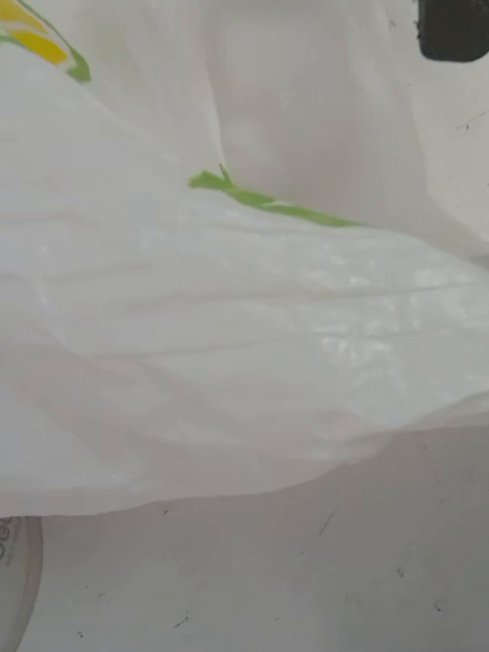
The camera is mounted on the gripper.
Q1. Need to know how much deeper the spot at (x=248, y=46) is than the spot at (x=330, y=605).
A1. 6.9 cm.

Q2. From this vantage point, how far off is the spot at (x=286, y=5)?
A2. 26.4 cm.

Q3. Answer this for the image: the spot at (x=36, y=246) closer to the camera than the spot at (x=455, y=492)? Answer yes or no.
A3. Yes.

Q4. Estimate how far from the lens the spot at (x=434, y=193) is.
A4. 21.4 cm.

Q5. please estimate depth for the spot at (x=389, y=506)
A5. 19.7 cm.

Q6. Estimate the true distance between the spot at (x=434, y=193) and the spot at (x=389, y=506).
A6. 11.9 cm.

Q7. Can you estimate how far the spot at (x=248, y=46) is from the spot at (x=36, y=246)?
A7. 21.5 cm.

